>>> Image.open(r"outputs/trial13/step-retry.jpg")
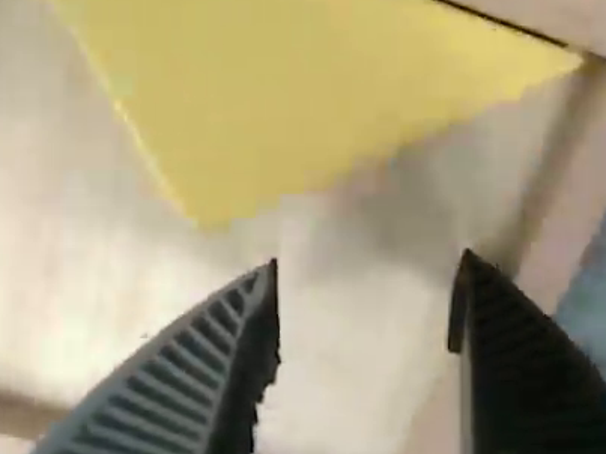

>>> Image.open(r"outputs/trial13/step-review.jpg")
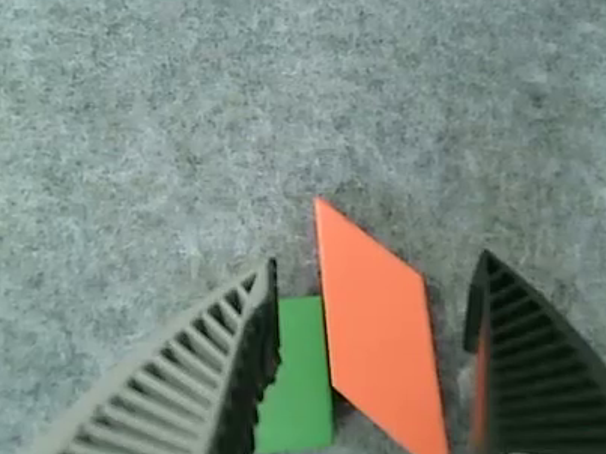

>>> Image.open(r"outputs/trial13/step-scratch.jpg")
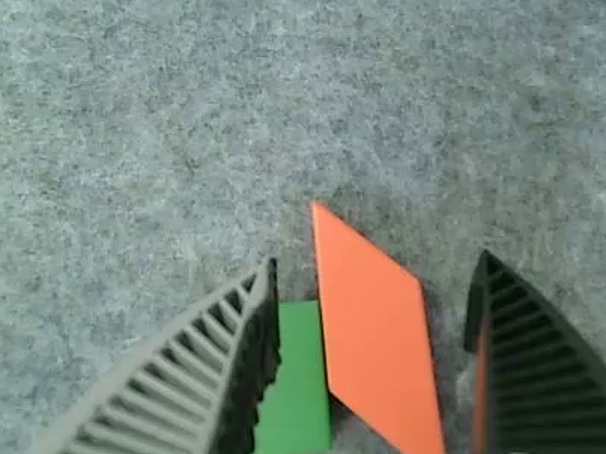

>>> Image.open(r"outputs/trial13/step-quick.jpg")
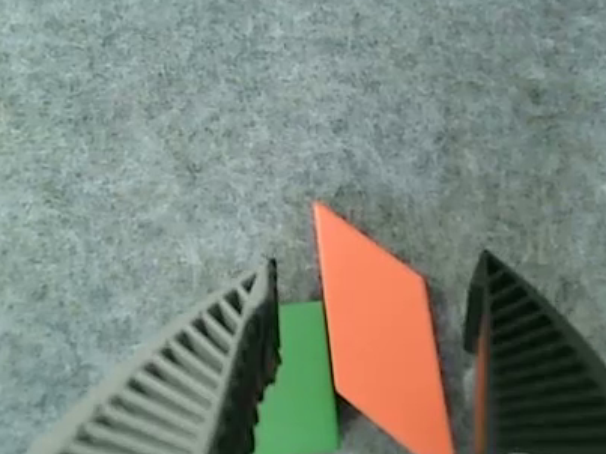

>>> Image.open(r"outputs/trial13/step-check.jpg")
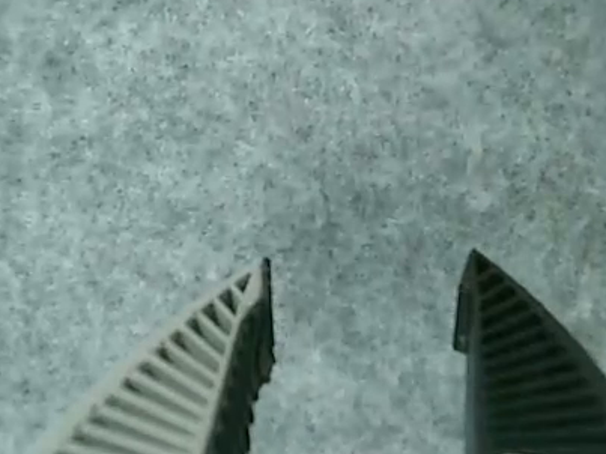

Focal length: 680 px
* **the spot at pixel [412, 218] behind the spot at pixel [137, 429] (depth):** 6.6 cm
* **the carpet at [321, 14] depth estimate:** 15.7 cm
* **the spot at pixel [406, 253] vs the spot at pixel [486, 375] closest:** The spot at pixel [486, 375]
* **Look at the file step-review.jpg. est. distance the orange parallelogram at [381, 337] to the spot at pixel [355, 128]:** 6.0 cm
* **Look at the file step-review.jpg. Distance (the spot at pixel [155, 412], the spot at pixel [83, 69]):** 13.1 cm
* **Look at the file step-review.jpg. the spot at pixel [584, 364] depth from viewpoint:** 9.7 cm
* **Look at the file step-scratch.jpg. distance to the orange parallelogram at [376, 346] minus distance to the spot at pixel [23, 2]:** -3.6 cm
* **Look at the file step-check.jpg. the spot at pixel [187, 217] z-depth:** 15.7 cm
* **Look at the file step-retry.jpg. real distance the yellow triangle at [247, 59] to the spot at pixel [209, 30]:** 0.7 cm
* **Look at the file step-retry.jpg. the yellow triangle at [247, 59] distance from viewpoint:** 10.7 cm
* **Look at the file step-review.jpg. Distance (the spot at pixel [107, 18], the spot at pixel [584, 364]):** 16.1 cm
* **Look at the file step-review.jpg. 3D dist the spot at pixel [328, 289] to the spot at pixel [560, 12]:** 10.9 cm
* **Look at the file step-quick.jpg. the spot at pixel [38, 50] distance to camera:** 19.8 cm
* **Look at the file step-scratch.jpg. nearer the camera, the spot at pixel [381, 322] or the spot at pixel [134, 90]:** The spot at pixel [381, 322]
